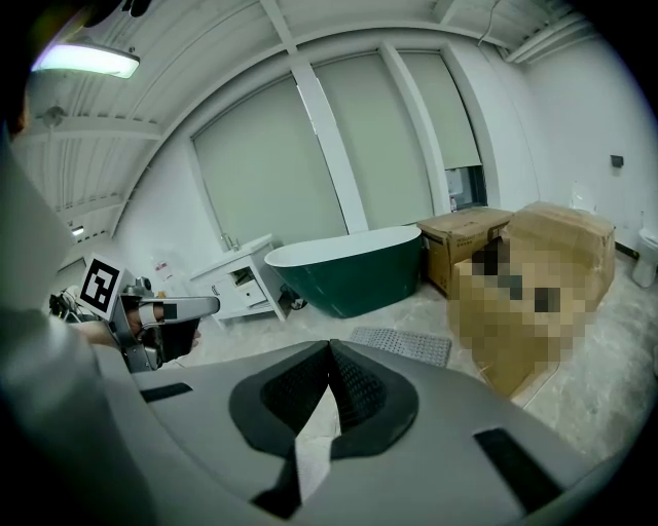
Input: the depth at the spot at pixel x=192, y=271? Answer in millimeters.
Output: 1875 mm
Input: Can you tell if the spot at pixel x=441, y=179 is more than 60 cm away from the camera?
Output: Yes
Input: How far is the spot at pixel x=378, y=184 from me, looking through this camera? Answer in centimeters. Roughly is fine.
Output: 146 cm
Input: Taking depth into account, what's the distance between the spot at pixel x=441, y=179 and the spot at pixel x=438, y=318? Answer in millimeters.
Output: 1271 mm
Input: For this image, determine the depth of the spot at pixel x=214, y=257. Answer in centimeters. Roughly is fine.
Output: 178 cm
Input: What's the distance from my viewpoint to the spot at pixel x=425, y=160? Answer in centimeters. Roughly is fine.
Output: 128 cm
